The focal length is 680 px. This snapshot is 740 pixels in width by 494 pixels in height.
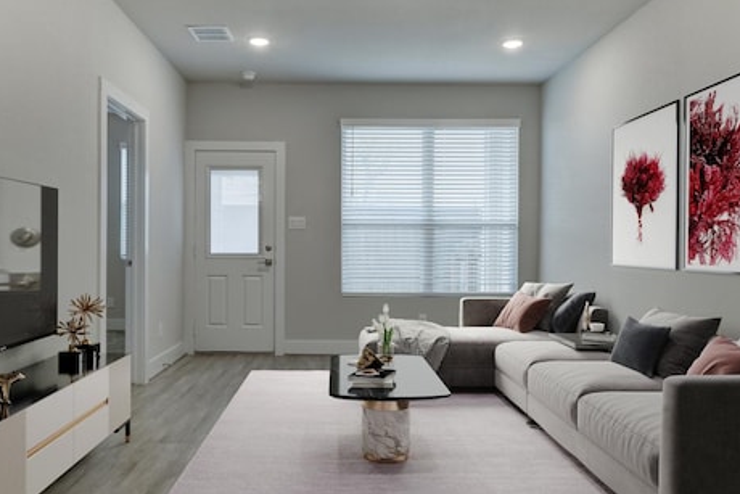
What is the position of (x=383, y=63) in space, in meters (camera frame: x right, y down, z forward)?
(0.12, -1.67, 6.20)

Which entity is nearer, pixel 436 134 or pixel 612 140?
pixel 612 140

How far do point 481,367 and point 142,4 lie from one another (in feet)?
11.7

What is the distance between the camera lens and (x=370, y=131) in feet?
23.0

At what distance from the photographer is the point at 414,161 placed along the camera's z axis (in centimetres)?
704

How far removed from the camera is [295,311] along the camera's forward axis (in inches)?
274

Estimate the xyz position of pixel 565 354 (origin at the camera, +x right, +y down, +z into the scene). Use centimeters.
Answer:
(124, 68, 436)

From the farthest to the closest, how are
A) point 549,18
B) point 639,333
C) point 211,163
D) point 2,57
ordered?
point 211,163, point 549,18, point 639,333, point 2,57

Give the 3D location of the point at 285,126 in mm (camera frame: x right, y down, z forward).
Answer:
(-870, -1239, 6965)

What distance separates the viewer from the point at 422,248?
23.1 feet

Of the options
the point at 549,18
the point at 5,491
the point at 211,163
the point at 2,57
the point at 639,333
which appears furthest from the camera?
the point at 211,163

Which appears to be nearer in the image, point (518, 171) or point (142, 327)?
point (142, 327)

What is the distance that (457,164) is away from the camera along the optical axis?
278 inches

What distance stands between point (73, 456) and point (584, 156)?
4578 mm

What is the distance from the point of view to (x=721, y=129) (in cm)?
385

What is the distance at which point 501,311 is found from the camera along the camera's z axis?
5.99m

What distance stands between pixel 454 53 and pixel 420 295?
2.43 metres

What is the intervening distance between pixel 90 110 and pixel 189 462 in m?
2.25

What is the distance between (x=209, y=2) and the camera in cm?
463

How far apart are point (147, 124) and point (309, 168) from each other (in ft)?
6.43

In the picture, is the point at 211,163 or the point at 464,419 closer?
the point at 464,419

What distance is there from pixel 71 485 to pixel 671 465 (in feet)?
8.37

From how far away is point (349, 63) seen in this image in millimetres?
6209
